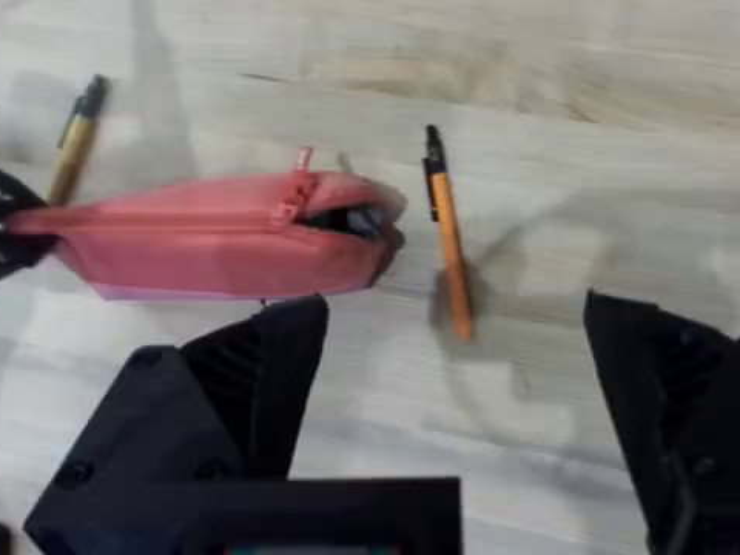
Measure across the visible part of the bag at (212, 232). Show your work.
Physical span ≈ 21.3 cm
Opposite edges: (56, 251), (402, 211)
Apparent span = √((402 − 56)² + (251 − 211)²) = 348 px
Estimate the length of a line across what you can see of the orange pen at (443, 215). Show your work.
Physical span ≈ 14.6 cm
Opposite edges: (427, 125), (466, 337)
Apparent span = √((466 − 427)² + (337 − 125)²) = 216 px
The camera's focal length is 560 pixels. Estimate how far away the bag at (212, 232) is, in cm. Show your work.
Distance = focal length × physical span / apparent span = 560 × 21.3 / 348 = 34.3 cm
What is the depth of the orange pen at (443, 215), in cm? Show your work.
Distance = focal length × physical span / apparent span = 560 × 14.6 / 216 = 37.9 cm
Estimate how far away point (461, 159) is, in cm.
38.4
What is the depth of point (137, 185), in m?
0.418
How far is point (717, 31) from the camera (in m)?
0.359
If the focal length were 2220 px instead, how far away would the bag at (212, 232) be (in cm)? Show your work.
Distance = focal length × physical span / apparent span = 2220 × 21.3 / 348 = 135.9 cm
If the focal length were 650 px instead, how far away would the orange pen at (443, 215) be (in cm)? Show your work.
Distance = focal length × physical span / apparent span = 650 × 14.6 / 216 = 43.9 cm
